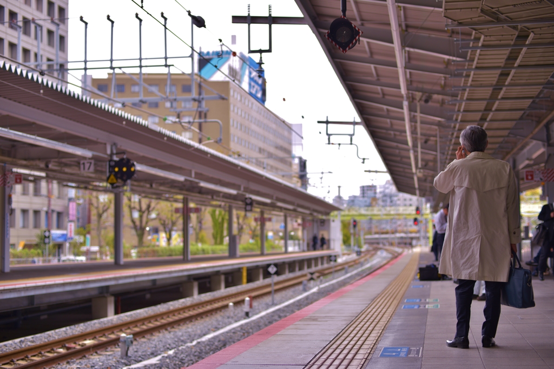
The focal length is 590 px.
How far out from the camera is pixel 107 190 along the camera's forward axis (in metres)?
23.1

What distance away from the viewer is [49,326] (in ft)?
51.3

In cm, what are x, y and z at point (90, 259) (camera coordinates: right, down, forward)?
(-1231, 497, 3928)

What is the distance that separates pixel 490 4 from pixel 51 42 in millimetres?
38122

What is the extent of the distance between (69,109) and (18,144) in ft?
11.4

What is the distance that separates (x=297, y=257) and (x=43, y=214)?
2409cm

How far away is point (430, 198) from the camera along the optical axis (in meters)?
40.3

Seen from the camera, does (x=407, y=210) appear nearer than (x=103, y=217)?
No

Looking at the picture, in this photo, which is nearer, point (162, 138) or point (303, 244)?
point (162, 138)

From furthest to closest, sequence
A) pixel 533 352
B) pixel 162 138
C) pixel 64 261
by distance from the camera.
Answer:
pixel 64 261
pixel 162 138
pixel 533 352

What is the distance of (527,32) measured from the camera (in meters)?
8.81

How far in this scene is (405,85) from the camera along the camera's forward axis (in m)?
11.6

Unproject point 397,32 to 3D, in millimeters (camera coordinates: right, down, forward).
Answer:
(1686, -2120, 8297)

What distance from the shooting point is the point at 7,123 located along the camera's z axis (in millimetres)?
14328

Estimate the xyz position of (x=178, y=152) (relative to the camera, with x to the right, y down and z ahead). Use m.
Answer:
(-3.45, -1.14, 20.81)

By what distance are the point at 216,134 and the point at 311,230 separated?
21.5 meters

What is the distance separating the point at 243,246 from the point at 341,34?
53.5 m

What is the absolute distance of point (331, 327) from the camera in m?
8.20

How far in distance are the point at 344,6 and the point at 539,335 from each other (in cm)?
440

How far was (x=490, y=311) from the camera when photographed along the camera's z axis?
5.05 m

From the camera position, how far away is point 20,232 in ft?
155

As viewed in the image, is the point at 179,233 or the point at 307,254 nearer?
the point at 307,254

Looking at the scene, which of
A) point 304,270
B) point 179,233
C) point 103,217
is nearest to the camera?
point 304,270
